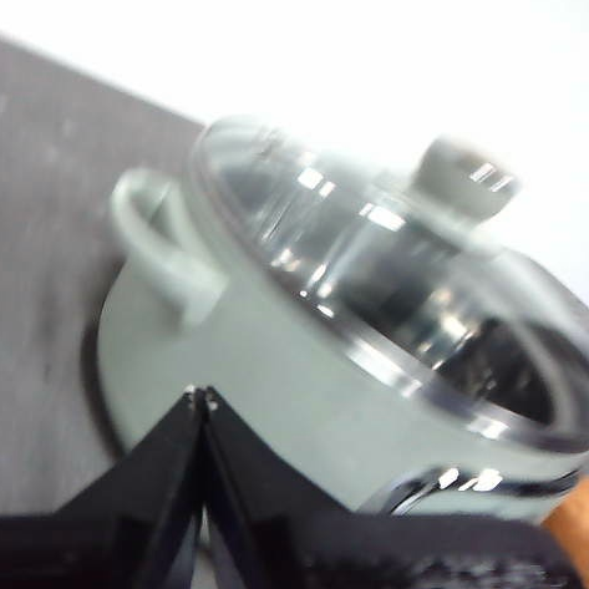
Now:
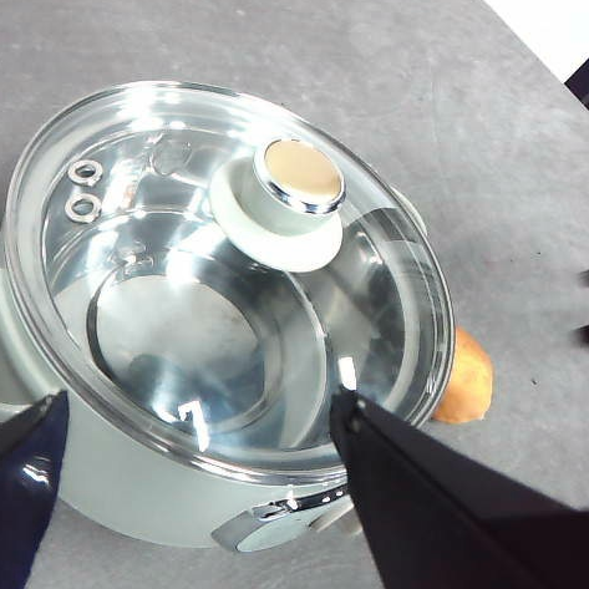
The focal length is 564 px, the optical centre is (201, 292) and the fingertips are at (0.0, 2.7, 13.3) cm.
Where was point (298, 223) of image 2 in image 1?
[475, 199]
